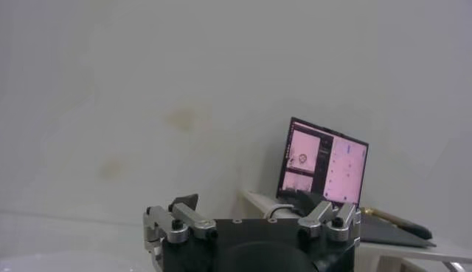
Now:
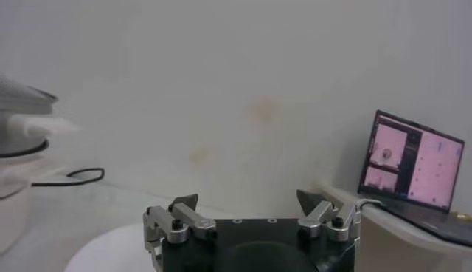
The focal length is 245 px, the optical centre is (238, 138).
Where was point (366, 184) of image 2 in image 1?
[284, 188]
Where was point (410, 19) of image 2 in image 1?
[320, 33]
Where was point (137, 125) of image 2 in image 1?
[29, 137]
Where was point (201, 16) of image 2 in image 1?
[107, 17]
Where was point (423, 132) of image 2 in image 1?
[334, 137]
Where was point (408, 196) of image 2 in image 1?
[323, 197]
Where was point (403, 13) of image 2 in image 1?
[313, 27]
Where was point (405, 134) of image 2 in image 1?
[318, 139]
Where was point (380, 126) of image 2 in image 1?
[295, 132]
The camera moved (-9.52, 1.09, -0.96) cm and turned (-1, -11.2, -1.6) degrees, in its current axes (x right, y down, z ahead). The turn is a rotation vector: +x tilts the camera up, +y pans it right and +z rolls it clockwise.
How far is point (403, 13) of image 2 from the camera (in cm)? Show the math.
In image 1: (313, 27)
Lens distortion: small
Without the rotation = (313, 27) rotated by (1, 11.2, 1.6) degrees = (374, 15)
Disparity in x = 374 - 403 = -29 px
Pixels from centre = 374 - 238 = 136 px
Depth = (focal length × move right - pixels from centre × move ahead) / disparity = (245 × (-9.52) - 136 × (-0.96)) / (-29) = (-2332.4 - (-130.56)) / (-29) = -2201.84 / (-29) = 75.9 cm
